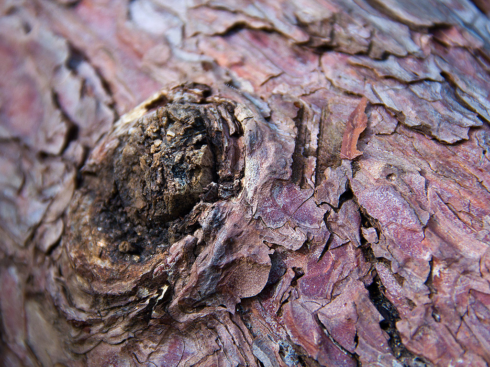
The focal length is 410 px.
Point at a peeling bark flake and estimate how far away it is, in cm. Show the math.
Pixel: (354, 131)
Endpoints: (346, 158), (364, 97)
Apparent size = √((364 - 346)² + (158 - 97)²) = 64 px
Real size ≈ 2.1 cm
Distance = focal length × real size / apparent size = 410 × 2.1 / 64 = 13.5 cm
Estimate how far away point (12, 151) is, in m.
0.17
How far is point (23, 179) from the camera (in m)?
0.17
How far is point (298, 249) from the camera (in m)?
0.12
